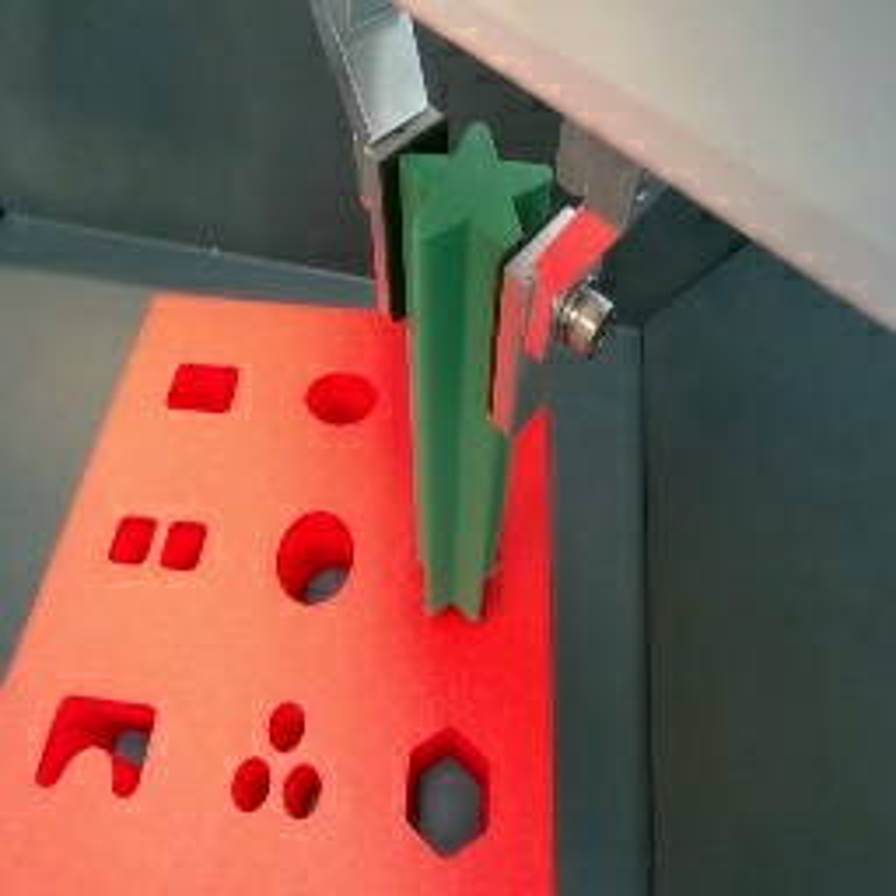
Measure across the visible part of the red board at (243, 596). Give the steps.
Real size ≈ 22.7 cm
Opposite edges: (40, 596), (547, 596)
Size in the image = 547 - 40 = 507 px
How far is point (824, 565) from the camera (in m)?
0.231
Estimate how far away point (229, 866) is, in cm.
20.0
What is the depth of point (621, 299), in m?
0.367
